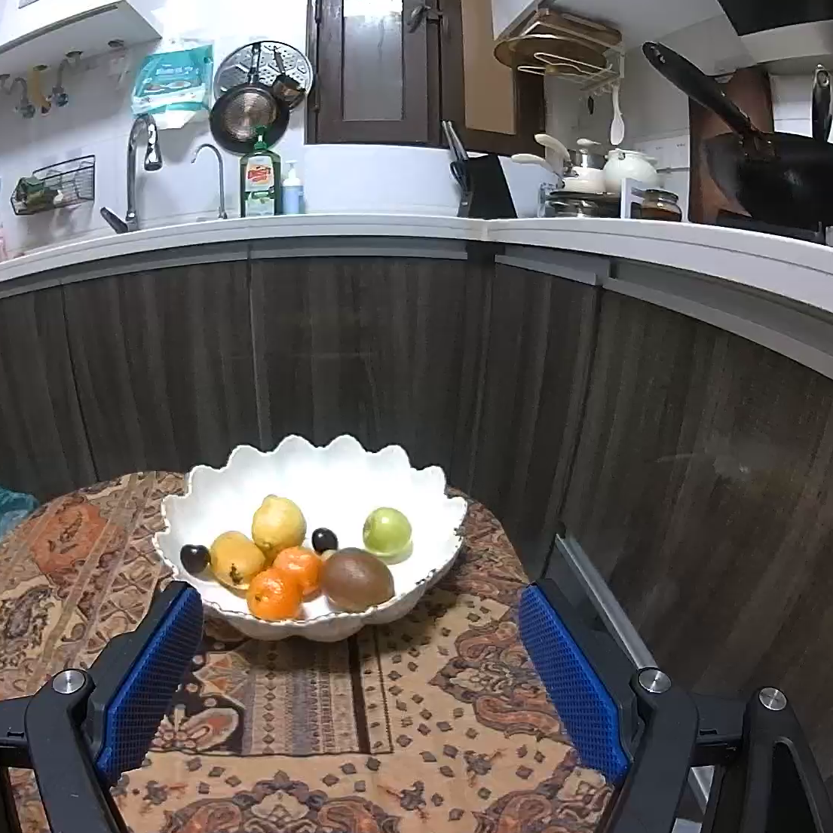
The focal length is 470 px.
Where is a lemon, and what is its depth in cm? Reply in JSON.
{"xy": [278, 525], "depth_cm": 41.9}
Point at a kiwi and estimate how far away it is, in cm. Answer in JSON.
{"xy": [357, 580], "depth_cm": 35.8}
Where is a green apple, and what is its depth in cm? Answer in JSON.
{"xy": [387, 532], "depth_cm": 42.5}
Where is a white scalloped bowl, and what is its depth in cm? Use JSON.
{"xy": [316, 467], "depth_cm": 53.7}
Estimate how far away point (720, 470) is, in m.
0.289
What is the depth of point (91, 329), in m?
0.793
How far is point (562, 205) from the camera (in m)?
1.089
